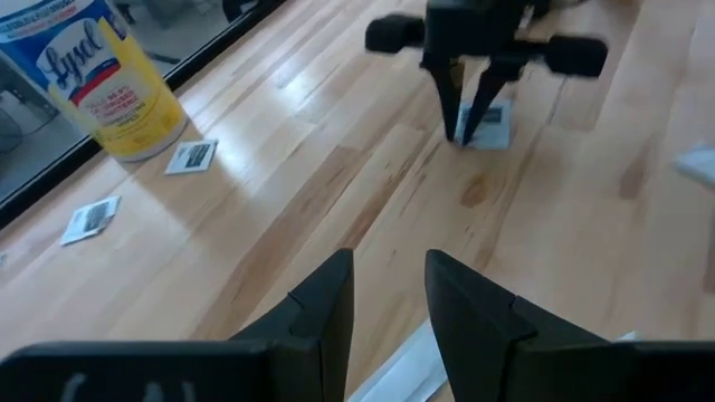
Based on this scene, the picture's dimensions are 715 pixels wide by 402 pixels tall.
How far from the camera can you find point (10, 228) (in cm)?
42.2

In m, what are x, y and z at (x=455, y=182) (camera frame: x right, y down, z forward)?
(0.084, -0.019, 0.322)

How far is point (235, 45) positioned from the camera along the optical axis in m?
0.596

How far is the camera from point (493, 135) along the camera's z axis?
0.345 m

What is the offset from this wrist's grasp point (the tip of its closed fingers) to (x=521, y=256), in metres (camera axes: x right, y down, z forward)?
(0.109, 0.019, 0.157)

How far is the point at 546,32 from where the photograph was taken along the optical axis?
42.9 centimetres

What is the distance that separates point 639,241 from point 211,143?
433mm

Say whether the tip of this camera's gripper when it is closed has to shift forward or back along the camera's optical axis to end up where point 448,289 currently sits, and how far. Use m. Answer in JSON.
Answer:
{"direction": "back", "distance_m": 0.026}

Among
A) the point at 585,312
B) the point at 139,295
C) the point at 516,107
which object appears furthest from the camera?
the point at 516,107

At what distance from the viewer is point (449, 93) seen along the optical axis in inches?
13.05

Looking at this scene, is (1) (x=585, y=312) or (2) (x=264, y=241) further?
(2) (x=264, y=241)

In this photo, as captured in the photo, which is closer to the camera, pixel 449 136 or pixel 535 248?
pixel 535 248

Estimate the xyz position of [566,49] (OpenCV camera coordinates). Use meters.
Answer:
(0.154, -0.115, 0.266)

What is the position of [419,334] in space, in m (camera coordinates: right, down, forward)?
(0.041, 0.090, 0.248)

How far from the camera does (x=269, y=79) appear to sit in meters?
0.502

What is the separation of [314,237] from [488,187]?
157 mm

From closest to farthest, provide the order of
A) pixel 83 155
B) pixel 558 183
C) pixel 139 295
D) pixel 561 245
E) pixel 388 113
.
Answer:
pixel 561 245
pixel 558 183
pixel 139 295
pixel 388 113
pixel 83 155

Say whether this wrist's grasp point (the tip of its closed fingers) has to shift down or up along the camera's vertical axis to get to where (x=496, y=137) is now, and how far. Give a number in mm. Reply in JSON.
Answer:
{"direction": "up", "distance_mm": 82}

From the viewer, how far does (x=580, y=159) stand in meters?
0.307

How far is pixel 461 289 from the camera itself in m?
0.076

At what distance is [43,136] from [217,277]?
3.075m

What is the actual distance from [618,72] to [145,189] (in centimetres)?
52.3

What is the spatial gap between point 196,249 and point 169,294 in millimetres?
46

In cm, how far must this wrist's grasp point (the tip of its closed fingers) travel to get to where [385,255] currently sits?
18.4

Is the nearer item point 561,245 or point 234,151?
point 561,245

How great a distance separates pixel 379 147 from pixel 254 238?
5.98 inches

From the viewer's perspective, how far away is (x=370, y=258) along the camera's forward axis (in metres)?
0.294
